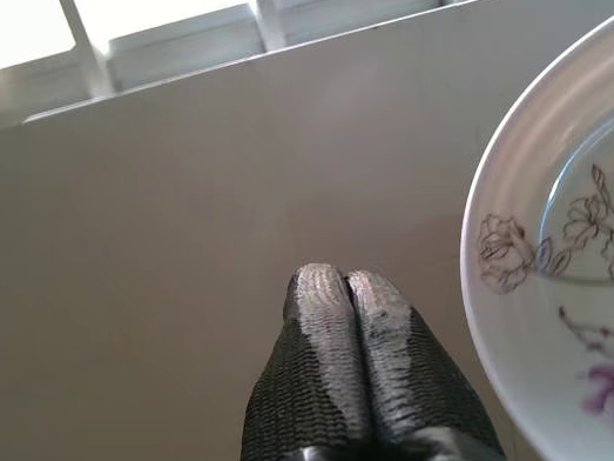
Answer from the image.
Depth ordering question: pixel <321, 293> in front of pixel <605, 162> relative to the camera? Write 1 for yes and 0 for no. 1
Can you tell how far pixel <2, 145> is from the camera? It's about 371 millimetres away.
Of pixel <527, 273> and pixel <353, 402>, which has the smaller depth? The closer one is pixel <353, 402>.
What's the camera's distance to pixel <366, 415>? 60 millimetres from the camera.
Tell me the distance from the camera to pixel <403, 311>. It's roughly 73 millimetres from the lens.
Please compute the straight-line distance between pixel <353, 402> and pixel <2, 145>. My estimate is 403 millimetres.
